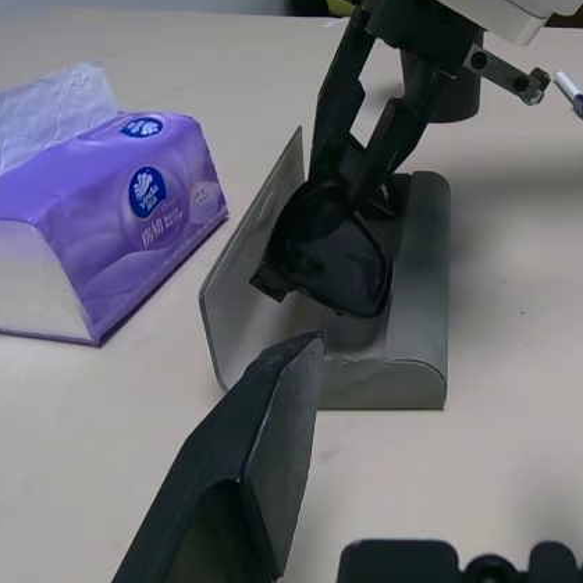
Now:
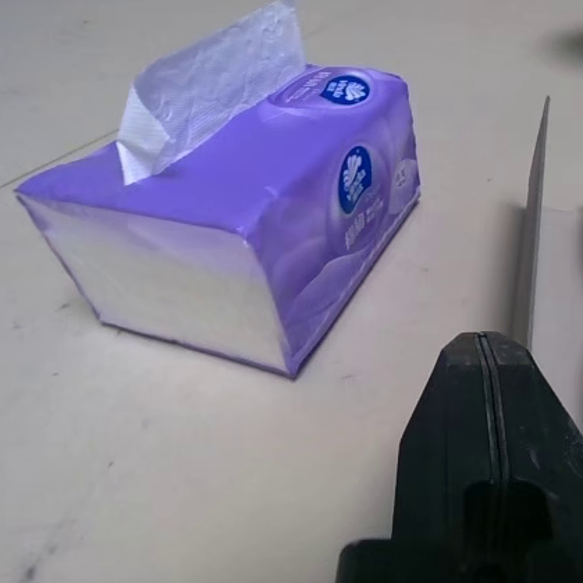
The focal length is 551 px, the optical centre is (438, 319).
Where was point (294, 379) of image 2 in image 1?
[99, 346]
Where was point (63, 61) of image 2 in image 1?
out of view
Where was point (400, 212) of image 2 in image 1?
[204, 223]
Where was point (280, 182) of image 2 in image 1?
[69, 188]
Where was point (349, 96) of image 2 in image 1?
[144, 131]
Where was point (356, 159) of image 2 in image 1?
[147, 176]
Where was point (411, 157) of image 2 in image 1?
[211, 180]
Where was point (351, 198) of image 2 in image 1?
[145, 206]
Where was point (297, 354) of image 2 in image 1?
[97, 323]
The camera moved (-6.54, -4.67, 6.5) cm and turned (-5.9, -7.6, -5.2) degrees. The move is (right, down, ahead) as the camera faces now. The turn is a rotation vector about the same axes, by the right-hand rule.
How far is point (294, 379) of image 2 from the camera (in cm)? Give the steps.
Match in image 1: (99, 346)
Lens distortion: small
Corrected for the turn = (99, 346) rotated by (5.9, 7.6, 5.2) degrees = (193, 264)
Parallax in y = 264 - 379 = -115 px
Pixels from centre = 264 - 319 = -55 px
Depth = (focal length × move down - pixels from centre × move ahead) / parallax = (551 × (-4.67) - (-55) × 6.5) / (-115) = (-2573.17 - (-357.5)) / (-115) = -2215.67 / (-115) = 19.3 cm
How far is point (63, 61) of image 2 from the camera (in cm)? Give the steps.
Match in image 1: out of view, so can't triangulate
Depth ≈ 46.3 cm
